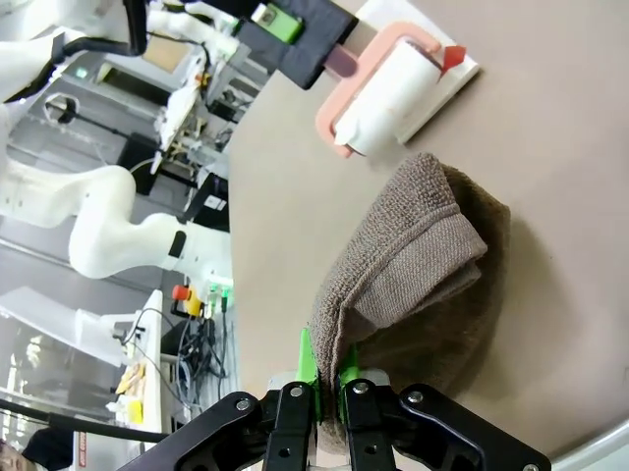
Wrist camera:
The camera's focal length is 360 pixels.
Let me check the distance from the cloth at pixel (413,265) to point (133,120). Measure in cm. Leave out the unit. 483.8
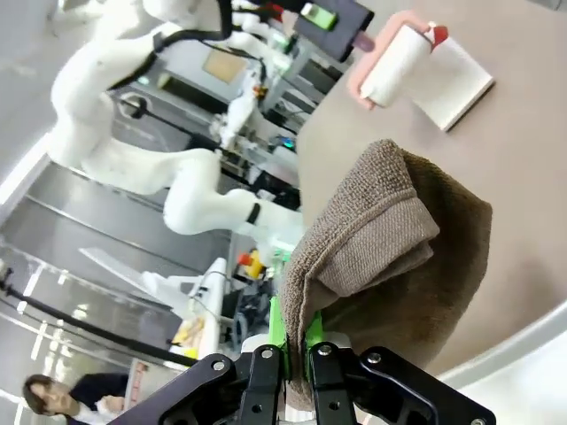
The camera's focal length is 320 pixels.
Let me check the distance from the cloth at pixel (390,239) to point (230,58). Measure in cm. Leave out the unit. 303.3
